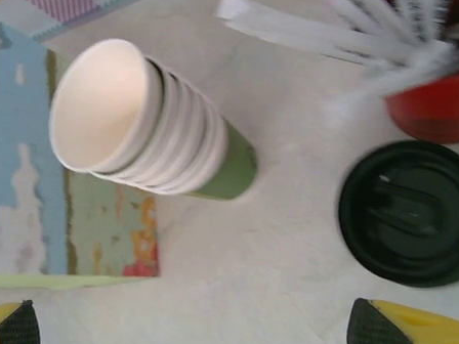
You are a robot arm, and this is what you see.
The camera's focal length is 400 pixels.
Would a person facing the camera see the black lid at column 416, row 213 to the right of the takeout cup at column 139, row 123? no
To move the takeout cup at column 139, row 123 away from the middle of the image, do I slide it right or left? left
